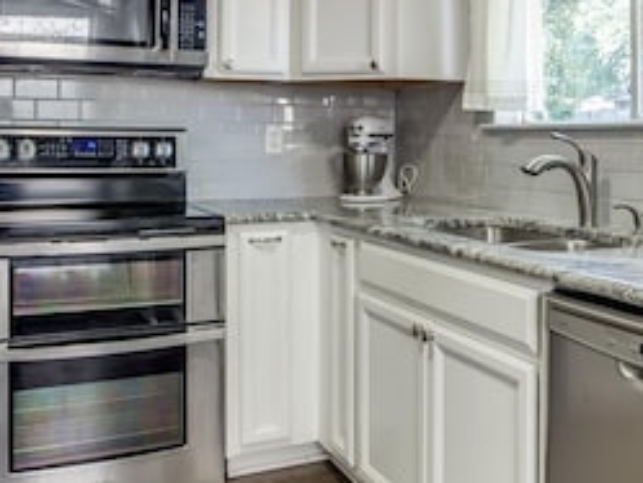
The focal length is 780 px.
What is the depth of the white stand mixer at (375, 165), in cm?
302.7
